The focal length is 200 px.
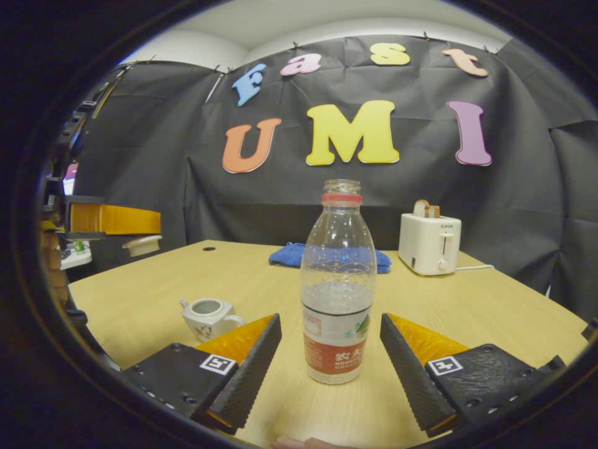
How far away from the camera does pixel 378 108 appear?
0.598m

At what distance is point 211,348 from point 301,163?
0.760 m

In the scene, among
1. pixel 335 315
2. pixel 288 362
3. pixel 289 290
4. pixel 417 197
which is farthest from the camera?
pixel 417 197

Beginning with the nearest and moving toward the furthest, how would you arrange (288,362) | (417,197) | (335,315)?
(335,315) < (288,362) < (417,197)

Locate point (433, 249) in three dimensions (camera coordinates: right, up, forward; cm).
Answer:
(31.7, -6.8, 39.5)

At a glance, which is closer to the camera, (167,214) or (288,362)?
(288,362)

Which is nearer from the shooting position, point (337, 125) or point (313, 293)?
point (313, 293)

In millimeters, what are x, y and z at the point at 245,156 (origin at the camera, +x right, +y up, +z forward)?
(-271, 368, 894)

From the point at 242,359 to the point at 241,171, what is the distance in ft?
3.039

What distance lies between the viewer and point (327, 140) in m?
0.704

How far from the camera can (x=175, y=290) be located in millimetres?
411

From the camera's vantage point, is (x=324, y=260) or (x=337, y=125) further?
(x=337, y=125)

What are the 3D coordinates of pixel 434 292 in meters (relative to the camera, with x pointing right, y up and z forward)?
(0.272, -0.162, 0.321)

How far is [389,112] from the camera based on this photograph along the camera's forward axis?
58.0cm

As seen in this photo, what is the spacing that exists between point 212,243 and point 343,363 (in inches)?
35.22

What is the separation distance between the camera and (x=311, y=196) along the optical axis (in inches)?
29.23

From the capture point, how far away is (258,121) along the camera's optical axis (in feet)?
2.858

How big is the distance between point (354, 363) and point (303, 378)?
7.5cm

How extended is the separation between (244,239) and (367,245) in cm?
83.9

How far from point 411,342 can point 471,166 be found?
68.9 cm

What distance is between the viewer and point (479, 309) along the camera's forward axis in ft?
0.695

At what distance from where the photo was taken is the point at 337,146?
0.685 meters

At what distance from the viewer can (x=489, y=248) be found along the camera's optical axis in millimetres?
458
